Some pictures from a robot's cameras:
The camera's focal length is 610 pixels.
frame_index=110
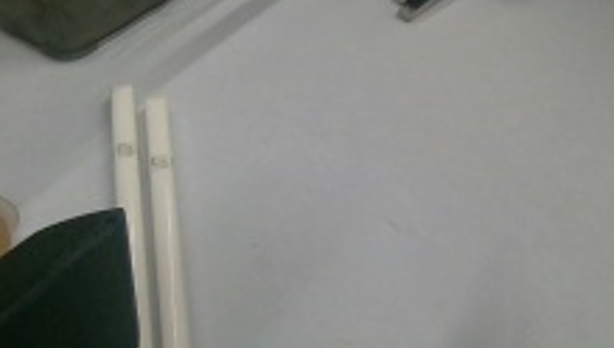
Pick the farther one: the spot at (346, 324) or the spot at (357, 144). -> spot at (357, 144)
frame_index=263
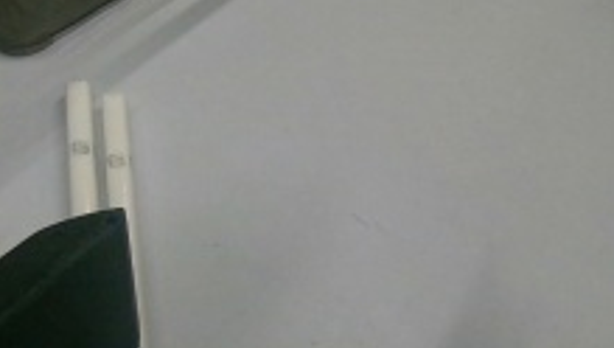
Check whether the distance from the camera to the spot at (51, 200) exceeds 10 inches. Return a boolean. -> false
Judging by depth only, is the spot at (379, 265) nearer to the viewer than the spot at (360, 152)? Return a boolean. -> true
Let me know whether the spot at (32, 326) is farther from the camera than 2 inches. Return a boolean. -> true
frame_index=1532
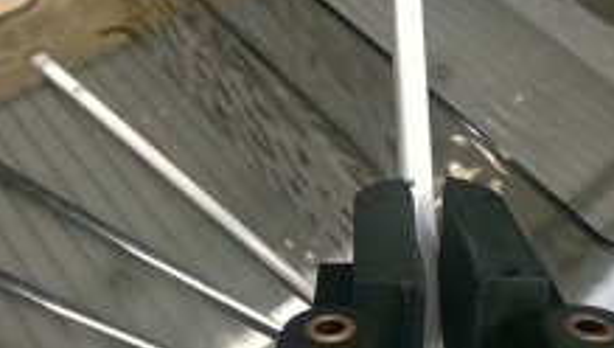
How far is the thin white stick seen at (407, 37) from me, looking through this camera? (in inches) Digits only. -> 5.0
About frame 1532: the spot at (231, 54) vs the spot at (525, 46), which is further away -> spot at (525, 46)
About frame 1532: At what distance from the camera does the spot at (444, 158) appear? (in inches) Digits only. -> 8.5
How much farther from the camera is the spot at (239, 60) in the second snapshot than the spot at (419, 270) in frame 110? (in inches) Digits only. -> 2.1
